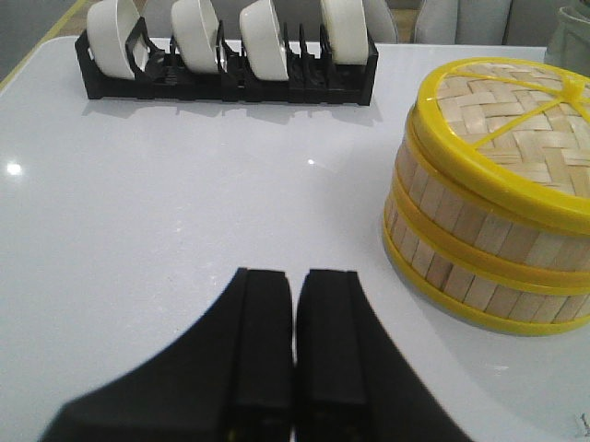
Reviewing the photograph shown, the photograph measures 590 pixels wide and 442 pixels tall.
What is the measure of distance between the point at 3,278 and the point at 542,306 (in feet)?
1.492

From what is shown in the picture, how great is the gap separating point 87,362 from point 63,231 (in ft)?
0.504

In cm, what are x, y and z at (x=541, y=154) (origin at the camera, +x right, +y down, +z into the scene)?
(17.4, -3.3, 32.3)

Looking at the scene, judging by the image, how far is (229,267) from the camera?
1.392 ft

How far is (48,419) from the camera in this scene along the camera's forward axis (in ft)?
1.030

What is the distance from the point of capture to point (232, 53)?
0.703m

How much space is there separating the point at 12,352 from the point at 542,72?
0.499 m

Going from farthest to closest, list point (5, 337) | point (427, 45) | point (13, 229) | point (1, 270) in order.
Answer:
point (427, 45)
point (13, 229)
point (1, 270)
point (5, 337)

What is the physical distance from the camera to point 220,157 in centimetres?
55.3

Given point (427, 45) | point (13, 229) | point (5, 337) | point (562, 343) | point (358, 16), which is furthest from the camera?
point (427, 45)

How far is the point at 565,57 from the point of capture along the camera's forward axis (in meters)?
0.685

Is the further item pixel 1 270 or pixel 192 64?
pixel 192 64

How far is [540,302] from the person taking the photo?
0.357 m

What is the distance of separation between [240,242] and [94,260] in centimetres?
13.5

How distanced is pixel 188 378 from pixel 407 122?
35.7 centimetres

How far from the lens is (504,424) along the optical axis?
12.91 inches

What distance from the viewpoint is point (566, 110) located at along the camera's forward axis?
1.172 feet

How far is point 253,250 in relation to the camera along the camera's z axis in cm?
44.3

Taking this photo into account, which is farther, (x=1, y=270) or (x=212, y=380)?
(x=1, y=270)

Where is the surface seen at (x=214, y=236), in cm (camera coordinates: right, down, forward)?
(-8.2, 3.6, 45.4)

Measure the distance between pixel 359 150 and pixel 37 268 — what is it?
1.247 feet

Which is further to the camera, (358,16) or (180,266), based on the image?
(358,16)

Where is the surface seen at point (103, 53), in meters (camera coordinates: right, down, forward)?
(-0.254, -0.194, 0.603)
